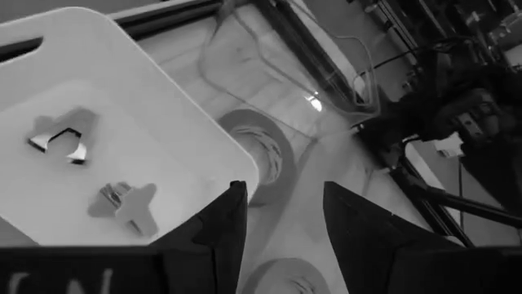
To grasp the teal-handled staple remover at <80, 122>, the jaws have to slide left.
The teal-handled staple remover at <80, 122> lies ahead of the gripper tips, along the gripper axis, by 120 mm.
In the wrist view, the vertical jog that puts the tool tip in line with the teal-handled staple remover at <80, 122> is 1 mm up.
